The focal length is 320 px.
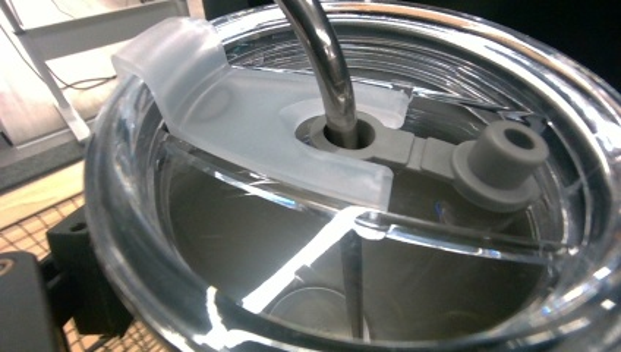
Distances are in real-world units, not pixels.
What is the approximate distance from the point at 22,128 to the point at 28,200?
1.53 metres

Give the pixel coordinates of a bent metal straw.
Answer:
(322,65)

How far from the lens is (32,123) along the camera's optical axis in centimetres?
151.4

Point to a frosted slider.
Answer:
[242,123]

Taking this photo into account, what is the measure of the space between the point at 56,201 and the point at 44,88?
6.123 feet

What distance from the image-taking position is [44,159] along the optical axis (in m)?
1.35

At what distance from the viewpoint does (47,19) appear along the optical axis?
1522mm

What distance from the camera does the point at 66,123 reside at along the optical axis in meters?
1.52

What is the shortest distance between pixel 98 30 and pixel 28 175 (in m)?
0.77

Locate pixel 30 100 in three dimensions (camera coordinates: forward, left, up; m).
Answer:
(1.655, 1.473, 0.398)

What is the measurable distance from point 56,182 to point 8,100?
1.82m

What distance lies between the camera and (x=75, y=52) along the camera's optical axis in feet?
5.00

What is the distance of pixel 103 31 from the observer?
1.56 m

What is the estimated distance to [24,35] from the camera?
4.528 ft

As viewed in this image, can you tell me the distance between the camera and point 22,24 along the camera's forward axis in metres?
1.45

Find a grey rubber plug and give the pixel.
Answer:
(498, 162)

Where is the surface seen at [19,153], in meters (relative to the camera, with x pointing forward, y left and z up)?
(1.369, 1.262, 0.100)
